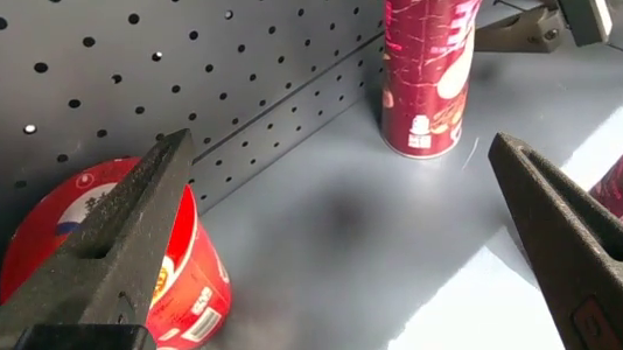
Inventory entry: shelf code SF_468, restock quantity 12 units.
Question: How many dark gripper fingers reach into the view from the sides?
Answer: Two

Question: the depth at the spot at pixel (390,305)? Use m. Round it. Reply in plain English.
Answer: Along the camera's viewing axis, the spot at pixel (390,305) is 0.24 m out.

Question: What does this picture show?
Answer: A two-fingered gripper is over a grey metal surface with a perforated back panel, with a bright red cup-shaped container on the left and a dark red cylindrical can further back.

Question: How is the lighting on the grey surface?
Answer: It is uneven, with very bright patches on the right and shadow elsewhere.

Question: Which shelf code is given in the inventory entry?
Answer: SF_468

